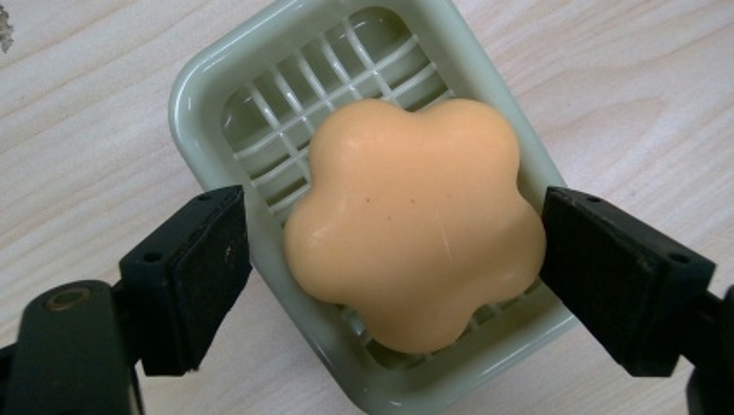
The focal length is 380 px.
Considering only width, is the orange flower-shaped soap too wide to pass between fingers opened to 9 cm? No.
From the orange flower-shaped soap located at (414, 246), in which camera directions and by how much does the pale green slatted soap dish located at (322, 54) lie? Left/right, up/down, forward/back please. Left by 2.5 cm, up by 5.7 cm, forward by 2.9 cm.
